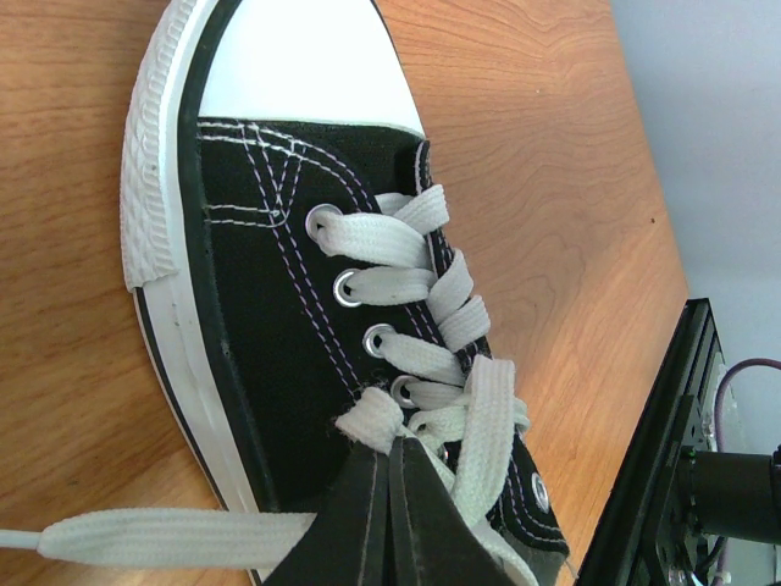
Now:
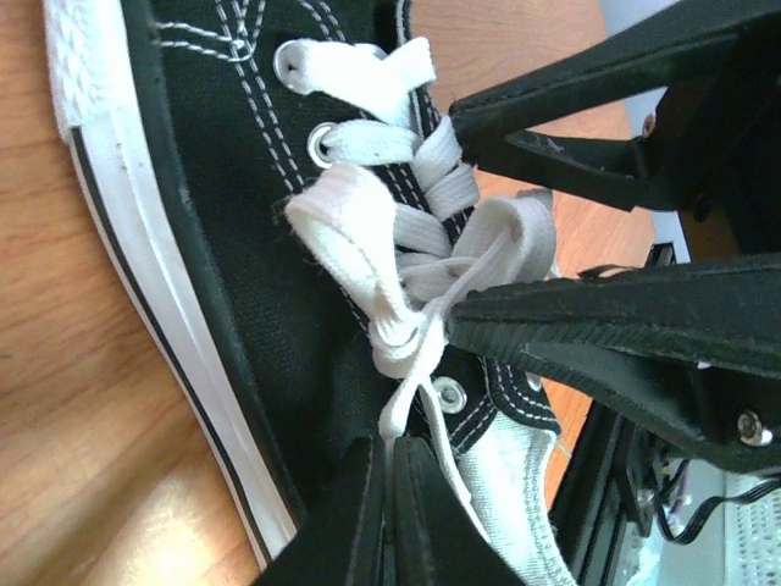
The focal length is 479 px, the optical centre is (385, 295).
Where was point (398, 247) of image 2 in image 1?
[414, 376]
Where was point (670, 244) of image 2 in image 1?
[706, 300]
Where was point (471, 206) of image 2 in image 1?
[482, 337]
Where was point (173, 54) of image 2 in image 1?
[221, 229]
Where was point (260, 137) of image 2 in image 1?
[292, 287]
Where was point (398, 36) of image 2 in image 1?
[416, 184]
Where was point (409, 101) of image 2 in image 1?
[425, 243]
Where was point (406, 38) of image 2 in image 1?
[423, 187]
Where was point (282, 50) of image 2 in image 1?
[312, 213]
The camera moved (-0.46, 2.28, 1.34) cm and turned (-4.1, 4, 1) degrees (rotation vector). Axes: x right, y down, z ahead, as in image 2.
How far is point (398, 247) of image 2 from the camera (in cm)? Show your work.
In image 1: (414, 376)
Lens distortion: small
Corrected for the turn = (414, 376) rotated by (4.1, -4, -1) degrees = (381, 341)
Shift in y = 341 - 247 = 94 px
Pixels from centre = 341 - 295 = 46 px
Depth = (focal length * move down - pixels from centre * move ahead) / shift = (479 * 2.28 - 46 * 1.34) / 94 = (1092.12 - 61.64) / 94 = 1030.48 / 94 = 11.0 cm
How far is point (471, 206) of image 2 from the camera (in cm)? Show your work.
In image 1: (482, 337)
Lens distortion: small
Corrected for the turn = (482, 337) rotated by (4.1, -4, -1) degrees = (448, 301)
Shift in y = 301 - 206 = 95 px
Pixels from centre = 301 - 295 = 6 px
Depth = (focal length * move down - pixels from centre * move ahead) / shift = (479 * 2.28 - 6 * 1.34) / 95 = (1092.12 - 8.04) / 95 = 1084.08 / 95 = 11.4 cm
